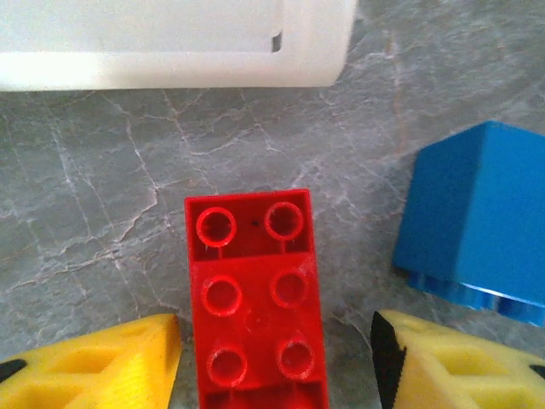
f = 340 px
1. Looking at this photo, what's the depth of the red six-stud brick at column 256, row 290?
Approximately 8.1 cm.
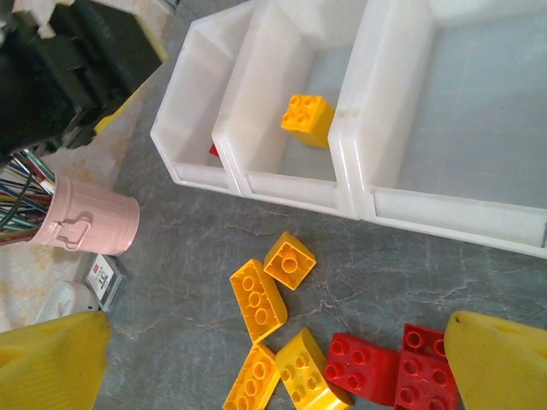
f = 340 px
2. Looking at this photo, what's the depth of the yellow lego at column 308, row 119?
Approximately 27.8 cm.
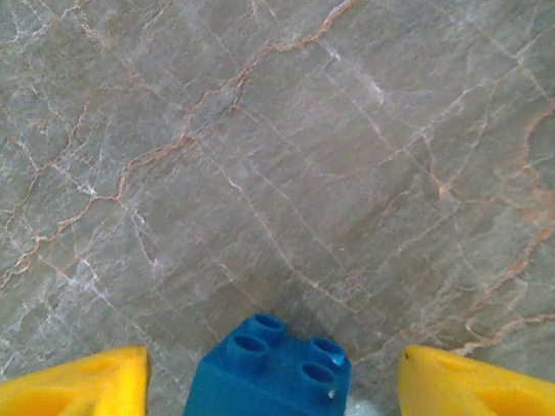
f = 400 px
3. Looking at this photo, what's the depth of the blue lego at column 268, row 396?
Approximately 7.9 cm.
